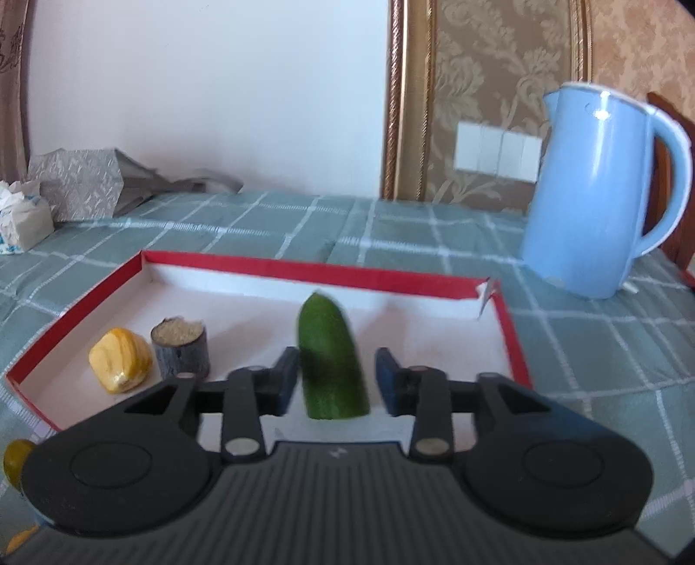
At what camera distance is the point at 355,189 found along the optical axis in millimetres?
697

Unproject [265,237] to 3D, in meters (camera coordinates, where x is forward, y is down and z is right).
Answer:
(0.389, -0.045, -0.087)

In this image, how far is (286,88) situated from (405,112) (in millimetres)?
272

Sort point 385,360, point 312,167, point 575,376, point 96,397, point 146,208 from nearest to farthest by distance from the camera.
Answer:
point 385,360 → point 96,397 → point 575,376 → point 146,208 → point 312,167

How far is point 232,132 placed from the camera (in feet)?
2.193

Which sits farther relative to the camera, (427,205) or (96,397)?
(427,205)

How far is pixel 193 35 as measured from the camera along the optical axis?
55.5cm

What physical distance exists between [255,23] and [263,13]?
0.030 meters

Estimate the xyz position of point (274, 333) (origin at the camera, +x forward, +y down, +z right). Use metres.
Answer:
(0.232, 0.043, -0.046)

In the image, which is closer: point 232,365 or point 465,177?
point 232,365

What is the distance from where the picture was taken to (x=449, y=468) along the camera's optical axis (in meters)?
0.052

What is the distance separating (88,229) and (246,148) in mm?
397

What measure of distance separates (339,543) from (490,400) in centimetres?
5.3

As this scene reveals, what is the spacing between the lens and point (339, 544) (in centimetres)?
3.4

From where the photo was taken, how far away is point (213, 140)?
2.239 ft

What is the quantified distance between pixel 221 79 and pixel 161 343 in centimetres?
67.5

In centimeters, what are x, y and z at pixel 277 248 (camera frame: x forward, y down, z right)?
(36.4, -3.0, -6.7)

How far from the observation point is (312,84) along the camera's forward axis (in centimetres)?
59.9

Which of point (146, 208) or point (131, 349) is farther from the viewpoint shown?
point (146, 208)

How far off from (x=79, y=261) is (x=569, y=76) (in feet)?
2.893

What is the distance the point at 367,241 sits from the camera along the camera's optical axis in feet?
1.263

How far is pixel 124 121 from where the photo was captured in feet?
2.207

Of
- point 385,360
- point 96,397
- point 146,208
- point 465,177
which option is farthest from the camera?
point 465,177
